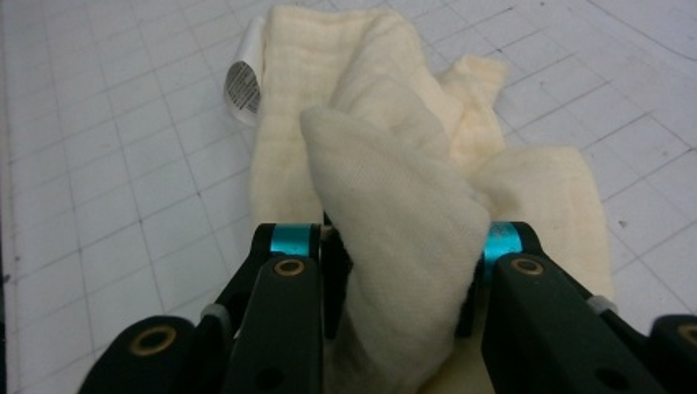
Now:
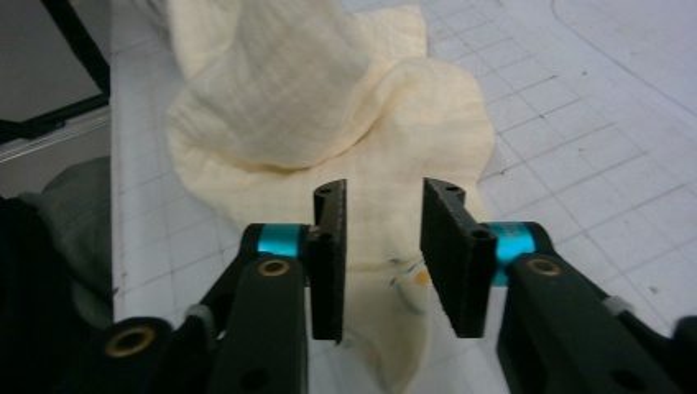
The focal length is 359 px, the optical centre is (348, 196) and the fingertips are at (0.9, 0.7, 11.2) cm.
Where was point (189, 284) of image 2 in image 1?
[103, 263]
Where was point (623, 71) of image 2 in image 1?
[582, 0]
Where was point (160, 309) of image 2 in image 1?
[63, 295]
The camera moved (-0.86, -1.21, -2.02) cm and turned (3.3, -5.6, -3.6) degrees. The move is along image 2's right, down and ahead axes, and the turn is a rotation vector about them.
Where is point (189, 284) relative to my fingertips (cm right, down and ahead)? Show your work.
In image 1: (103, 263)
Lens distortion: small
Without the rotation = (103, 263) rotated by (-3.3, 5.6, 3.6) degrees = (145, 266)
Shift in x = 145 − 189 = -44 px
Pixels from centre = 145 − 348 = -203 px
Depth = (focal length × move right − pixels from centre × move ahead) / shift = (359 × (-0.86) − (-203) × (-2.02)) / (-44) = (-308.74 − 410.06) / (-44) = -718.8 / (-44) = 16.3 cm
Right of the camera = (x − centre x) × depth / focal length = (189 − 348) × 16.3 / 359 = -7.2 cm
Down from the camera = (y − centre y) × depth / focal length = (284 − 196) × 16.3 / 359 = 4.0 cm
From the fingertips = (right, down, depth) − fingertips = (-7.2, 4.0, 16.3) − (0.9, 0.7, 11.2) = (-8.1, 3.3, 5.1) cm
Would the fingertips close on that exact spot? no
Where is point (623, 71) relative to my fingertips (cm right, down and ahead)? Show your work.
In image 1: (582, 0)
Lens distortion: small
Without the rotation = (582, 0) rotated by (-3.3, 5.6, 3.6) degrees = (640, 30)
Shift in y = 30 − 71 = -41 px
Pixels from centre = 30 − 196 = -166 px
Depth = (focal length × move down − pixels from centre × move ahead) / shift = (359 × (-1.21) − (-166) × (-2.02)) / (-41) = (-434.39 − 335.32) / (-41) = -769.71 / (-41) = 18.8 cm
Right of the camera ≈ 14.6 cm
Down from the camera ≈ -6.6 cm
From the fingertips = (right, down, depth) − fingertips = (14.6, -6.6, 18.8) − (0.9, 0.7, 11.2) = (13.7, -7.3, 7.6) cm
Would the fingertips close on that exact spot? no
